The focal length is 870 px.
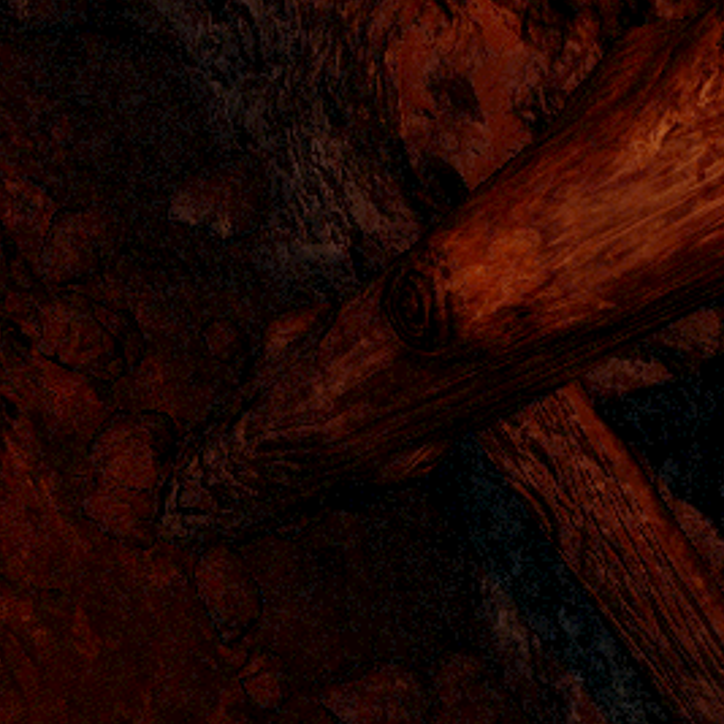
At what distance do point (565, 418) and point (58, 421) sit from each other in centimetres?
126

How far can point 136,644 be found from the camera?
6.65ft

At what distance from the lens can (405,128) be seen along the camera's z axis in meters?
2.35

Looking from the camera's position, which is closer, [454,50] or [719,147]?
[719,147]

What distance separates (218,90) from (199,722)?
1.98 metres

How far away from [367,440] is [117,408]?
87 cm

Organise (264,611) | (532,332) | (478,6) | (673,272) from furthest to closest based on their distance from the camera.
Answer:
(264,611), (478,6), (532,332), (673,272)

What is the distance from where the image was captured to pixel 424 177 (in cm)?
236

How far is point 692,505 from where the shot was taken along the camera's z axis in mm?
2294

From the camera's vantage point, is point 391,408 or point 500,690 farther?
point 500,690

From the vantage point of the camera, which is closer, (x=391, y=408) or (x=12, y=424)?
(x=391, y=408)

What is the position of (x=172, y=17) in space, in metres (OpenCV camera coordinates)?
(-0.64, -1.10, 2.92)

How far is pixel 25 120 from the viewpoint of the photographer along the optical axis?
8.40ft

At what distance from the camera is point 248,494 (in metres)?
2.00

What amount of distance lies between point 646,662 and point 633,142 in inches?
46.2

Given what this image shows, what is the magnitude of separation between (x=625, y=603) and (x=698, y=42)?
1.13 meters

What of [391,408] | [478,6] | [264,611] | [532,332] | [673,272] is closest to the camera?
[673,272]

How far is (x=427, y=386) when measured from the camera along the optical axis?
1534mm

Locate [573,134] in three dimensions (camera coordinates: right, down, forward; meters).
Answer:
(0.27, -0.29, 1.30)

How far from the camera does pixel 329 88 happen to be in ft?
8.34

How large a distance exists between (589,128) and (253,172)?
5.36ft

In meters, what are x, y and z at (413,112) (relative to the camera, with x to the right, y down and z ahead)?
(0.10, -0.60, 2.33)

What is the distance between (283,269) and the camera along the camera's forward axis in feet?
9.11
